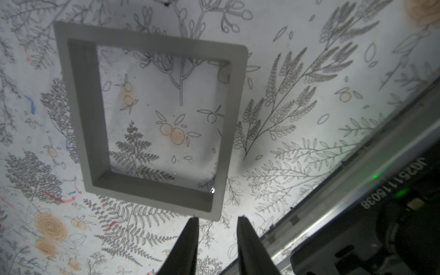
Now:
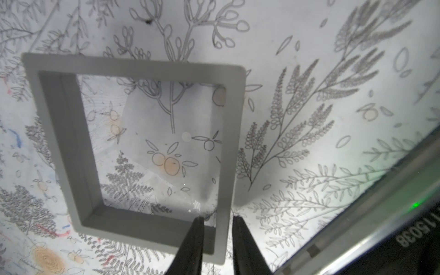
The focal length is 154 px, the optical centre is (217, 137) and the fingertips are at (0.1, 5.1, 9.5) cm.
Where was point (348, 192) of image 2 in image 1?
[325, 163]
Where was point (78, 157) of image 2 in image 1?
[92, 123]
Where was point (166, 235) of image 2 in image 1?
[168, 198]
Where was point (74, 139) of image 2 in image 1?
[90, 106]
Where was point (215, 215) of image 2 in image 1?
[213, 182]
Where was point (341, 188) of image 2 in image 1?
[320, 159]
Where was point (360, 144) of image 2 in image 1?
[336, 122]
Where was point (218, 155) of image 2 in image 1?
[220, 127]
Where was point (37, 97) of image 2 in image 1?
[65, 63]
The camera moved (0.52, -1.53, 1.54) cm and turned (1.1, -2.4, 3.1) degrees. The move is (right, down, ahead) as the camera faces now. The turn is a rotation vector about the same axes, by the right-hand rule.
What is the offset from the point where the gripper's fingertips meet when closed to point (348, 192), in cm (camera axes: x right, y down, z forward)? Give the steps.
Same point in image 1: (325, 163)
Lens distortion: small
Without the rotation = (325, 163) rotated by (-1.1, 2.4, -3.1) degrees = (337, 161)
Disparity in y = 161 - 192 = -31 px
Pixels from centre = 161 - 137 = 24 px
Depth = (focal length * move down - pixels from centre * move ahead) / disparity = (154 * (-1.53) - 24 * 1.54) / (-31) = (-235.62 - 36.96) / (-31) = -272.58 / (-31) = 8.8 cm
Right of the camera = (x - centre x) * depth / focal length = (348 - 217) * 8.8 / 154 = 7.5 cm
Down from the camera = (y - centre y) * depth / focal length = (192 - 137) * 8.8 / 154 = 3.1 cm
Offset = (right, down, depth) - fingertips = (7.5, 3.1, 8.8) - (0.1, 5.1, 9.5) = (7.4, -2.0, -0.7) cm
Would the fingertips close on that exact spot? no
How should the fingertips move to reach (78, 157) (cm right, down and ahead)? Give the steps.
Same point in image 1: (92, 123)
Lens distortion: small
Without the rotation = (92, 123) rotated by (-1.1, 2.4, -3.1) degrees = (102, 133)
Disparity in x = 102 - 78 = 24 px
Pixels from centre = 102 - 217 = -115 px
Depth = (focal length * move right - pixels from centre * move ahead) / disparity = (154 * 0.52 - (-115) * 1.54) / 24 = (80.08 - (-177.1)) / 24 = 257.18 / 24 = 10.7 cm
Right of the camera = (x - centre x) * depth / focal length = (78 - 217) * 10.7 / 154 = -9.7 cm
Down from the camera = (y - centre y) * depth / focal length = (157 - 137) * 10.7 / 154 = 1.4 cm
Offset = (right, down, depth) - fingertips = (-9.7, 1.4, 10.7) - (0.1, 5.1, 9.5) = (-9.8, -3.7, 1.2) cm
Would the fingertips close on that exact spot? no
